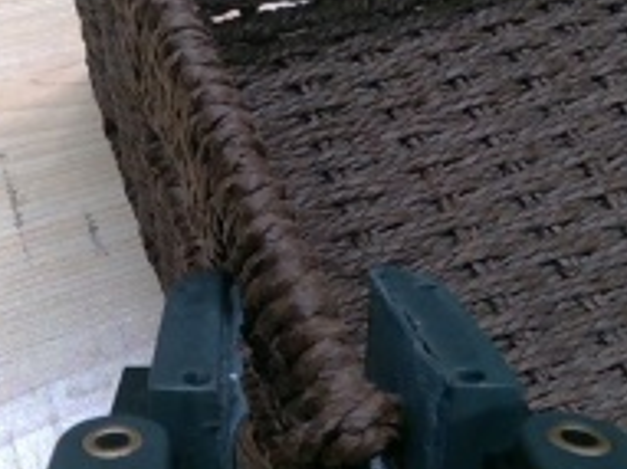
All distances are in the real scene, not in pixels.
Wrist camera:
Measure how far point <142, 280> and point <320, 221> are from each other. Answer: I get 0.056 m.
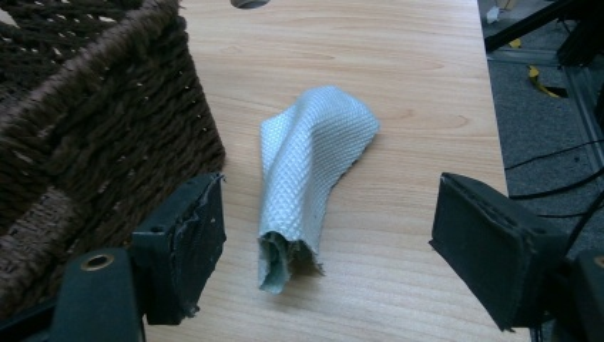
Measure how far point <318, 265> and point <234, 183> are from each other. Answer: I get 0.086 m.
